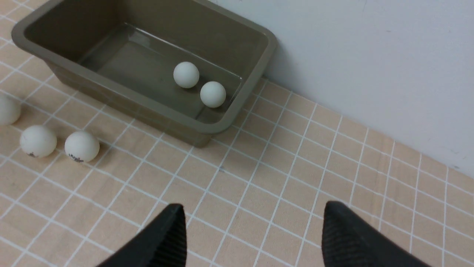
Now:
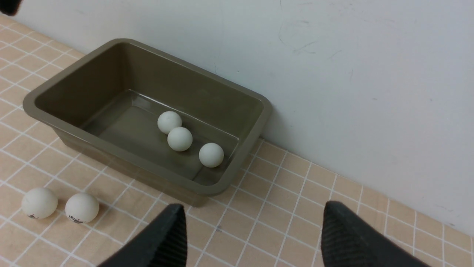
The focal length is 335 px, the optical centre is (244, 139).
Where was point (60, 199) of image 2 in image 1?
[59, 137]
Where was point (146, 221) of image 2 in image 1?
[149, 162]
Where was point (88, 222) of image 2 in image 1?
[89, 161]
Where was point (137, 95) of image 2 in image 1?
[134, 29]
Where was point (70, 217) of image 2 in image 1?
[70, 156]
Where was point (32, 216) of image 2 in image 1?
[31, 154]
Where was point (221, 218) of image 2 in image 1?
[224, 159]
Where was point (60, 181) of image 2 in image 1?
[58, 119]
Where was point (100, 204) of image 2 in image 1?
[101, 143]
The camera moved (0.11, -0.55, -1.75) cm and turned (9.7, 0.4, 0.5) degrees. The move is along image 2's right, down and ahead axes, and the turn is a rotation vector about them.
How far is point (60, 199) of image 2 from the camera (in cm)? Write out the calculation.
Match in image 1: (59, 137)
Lens distortion: small
Corrected for the turn = (59, 137) rotated by (-9.7, -0.4, -0.5) degrees = (54, 196)
Shift in x = 54 - 60 = -6 px, too small to triangulate
Depth by eye ≈ 46.7 cm
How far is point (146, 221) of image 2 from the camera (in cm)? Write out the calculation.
Match in image 1: (149, 162)
Lens distortion: small
Corrected for the turn = (149, 162) rotated by (-9.7, -0.4, -0.5) degrees = (144, 221)
Shift in x = 144 - 146 = -2 px, too small to triangulate
Depth by eye ≈ 46.9 cm
